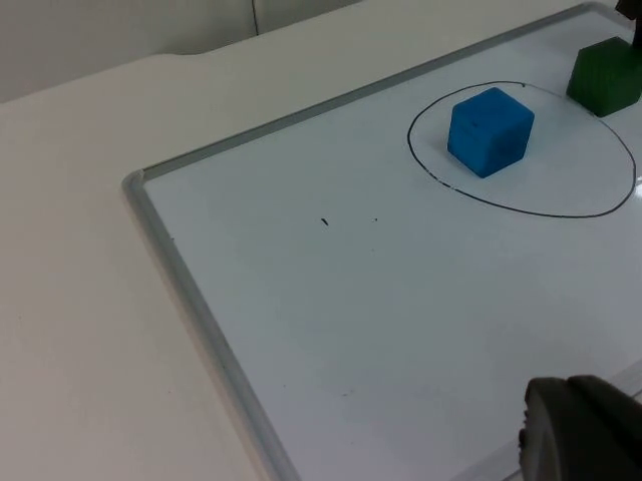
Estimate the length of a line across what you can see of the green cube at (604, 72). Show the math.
Real size ≈ 7.5 cm
Edge pixels: (604, 40), (604, 116)
Size in the image = 116 - 40 = 76 px
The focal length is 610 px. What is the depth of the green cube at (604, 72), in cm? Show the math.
Depth = focal length * real size / size in the image = 610 * 7.5 / 76 = 60.2 cm
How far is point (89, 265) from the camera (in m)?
0.510
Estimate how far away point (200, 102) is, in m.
0.654
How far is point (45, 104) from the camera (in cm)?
66.4
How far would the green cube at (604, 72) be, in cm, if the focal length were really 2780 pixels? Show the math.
Depth = focal length * real size / size in the image = 2780 * 7.5 / 76 = 274.3 cm
